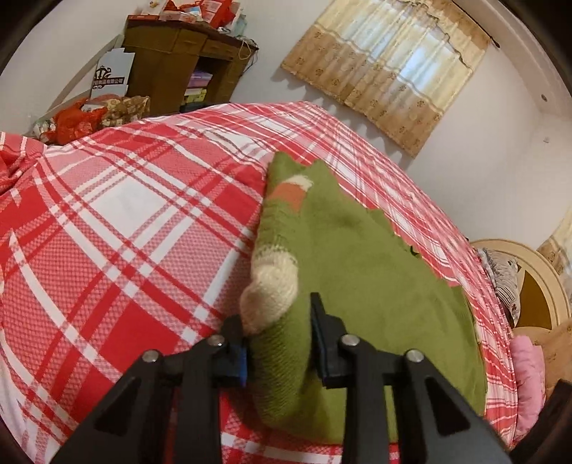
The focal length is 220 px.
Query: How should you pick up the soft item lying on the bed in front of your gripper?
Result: Pinch a fold gently and lift slowly
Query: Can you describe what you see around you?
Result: I'm in a bedroom, looking over a bed with a red and white plaid cover and an olive-green piece of soft fabric lying on it, just beyond my black gripper fingers. A brown wooden cabinet with things on and in it stands past the bed, and a patterned curtain hangs on the pale wall. Off to the right are a rounded headboard and some pillows.
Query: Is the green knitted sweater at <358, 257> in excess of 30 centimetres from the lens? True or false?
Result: false
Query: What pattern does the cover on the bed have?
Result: A plaid of crossing white lines on red
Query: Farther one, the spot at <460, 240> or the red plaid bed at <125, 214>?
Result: the spot at <460, 240>
